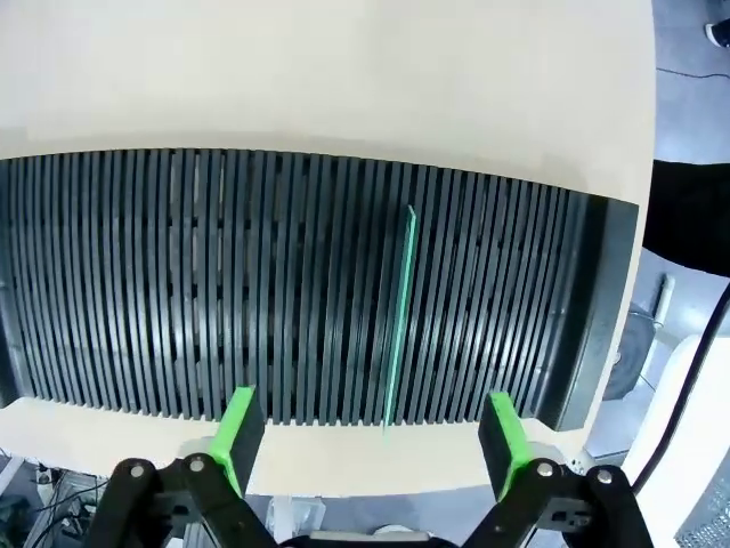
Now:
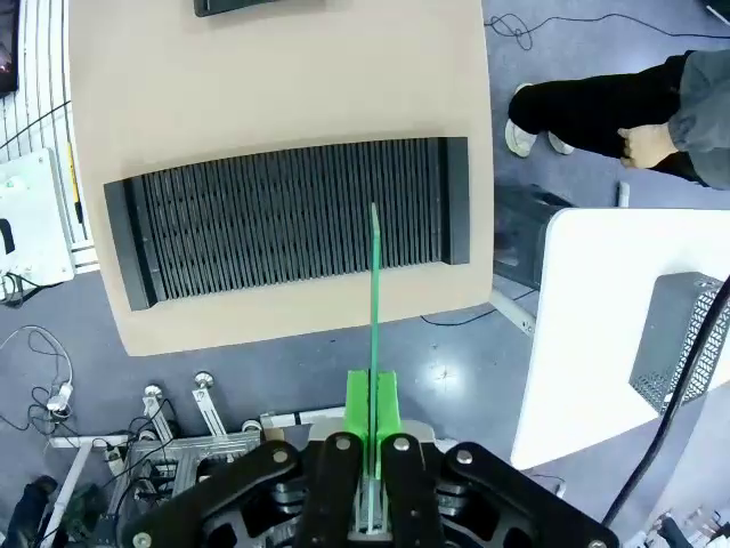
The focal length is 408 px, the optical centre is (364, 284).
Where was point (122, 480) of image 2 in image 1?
[45, 514]
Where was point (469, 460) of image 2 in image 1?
on the gripper
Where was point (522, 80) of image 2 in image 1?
hidden
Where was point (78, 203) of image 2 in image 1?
out of view
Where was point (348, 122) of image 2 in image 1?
[426, 124]
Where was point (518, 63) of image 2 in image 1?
hidden
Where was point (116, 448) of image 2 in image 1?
[50, 471]
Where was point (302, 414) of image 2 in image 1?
hidden
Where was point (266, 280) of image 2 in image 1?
[207, 409]
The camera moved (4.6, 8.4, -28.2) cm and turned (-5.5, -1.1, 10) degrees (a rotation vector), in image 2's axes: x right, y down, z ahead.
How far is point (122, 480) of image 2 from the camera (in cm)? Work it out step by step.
In image 1: (45, 514)
Lens distortion: too large to triangulate
Estimated depth ≈ 137.3 cm
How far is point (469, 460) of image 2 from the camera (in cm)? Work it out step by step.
In image 1: it moves with the camera, so can't triangulate
Estimated depth ≈ 9.6 cm
